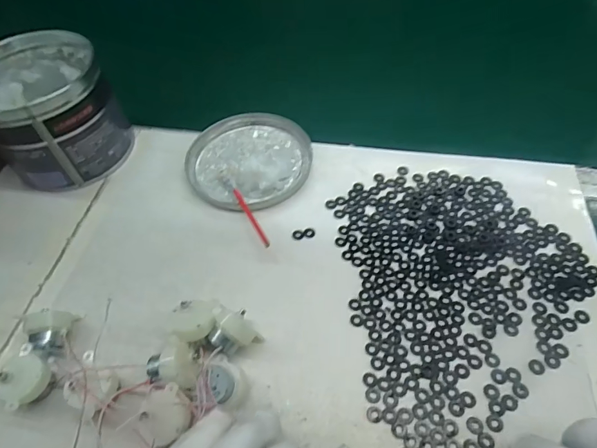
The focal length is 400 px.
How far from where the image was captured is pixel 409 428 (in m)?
0.27

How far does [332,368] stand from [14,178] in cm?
38.0

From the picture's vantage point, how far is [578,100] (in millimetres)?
799

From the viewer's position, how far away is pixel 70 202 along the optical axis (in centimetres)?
39.9

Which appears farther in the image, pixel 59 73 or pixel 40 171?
pixel 59 73

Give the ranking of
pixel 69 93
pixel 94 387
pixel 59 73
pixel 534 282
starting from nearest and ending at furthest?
pixel 94 387 < pixel 534 282 < pixel 69 93 < pixel 59 73

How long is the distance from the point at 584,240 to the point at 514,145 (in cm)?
61.8

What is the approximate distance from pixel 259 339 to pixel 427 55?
0.84m

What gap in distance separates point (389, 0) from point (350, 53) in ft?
0.44

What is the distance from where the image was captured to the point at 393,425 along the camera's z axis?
26.9 centimetres

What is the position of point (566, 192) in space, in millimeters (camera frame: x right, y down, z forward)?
(253, -30, 380)

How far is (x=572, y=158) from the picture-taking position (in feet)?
2.77

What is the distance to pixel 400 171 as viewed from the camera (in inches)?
16.01

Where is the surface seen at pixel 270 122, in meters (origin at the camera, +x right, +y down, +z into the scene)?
(-0.032, -0.115, 0.459)

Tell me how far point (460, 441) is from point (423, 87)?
0.85 m

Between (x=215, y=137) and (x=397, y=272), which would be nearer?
(x=397, y=272)

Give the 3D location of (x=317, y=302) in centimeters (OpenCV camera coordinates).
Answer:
(1.6, 6.5, 32.9)

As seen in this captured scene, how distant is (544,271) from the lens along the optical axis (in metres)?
0.33

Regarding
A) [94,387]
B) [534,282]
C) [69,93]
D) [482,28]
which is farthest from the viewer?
[482,28]

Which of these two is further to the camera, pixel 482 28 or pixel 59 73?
pixel 482 28

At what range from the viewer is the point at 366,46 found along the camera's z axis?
36.71 inches

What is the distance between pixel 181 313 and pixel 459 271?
0.23 m

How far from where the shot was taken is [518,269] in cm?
33.6
